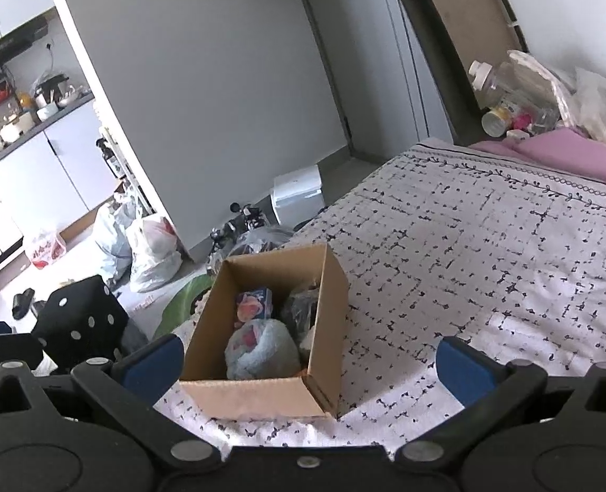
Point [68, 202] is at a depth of 2.29 metres.
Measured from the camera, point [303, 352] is 0.45 metres away.
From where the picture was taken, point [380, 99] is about 1.54 metres away.
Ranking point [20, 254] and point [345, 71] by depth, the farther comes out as point [20, 254].
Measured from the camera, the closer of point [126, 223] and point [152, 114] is point [152, 114].
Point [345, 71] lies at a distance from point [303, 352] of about 1.46 metres.
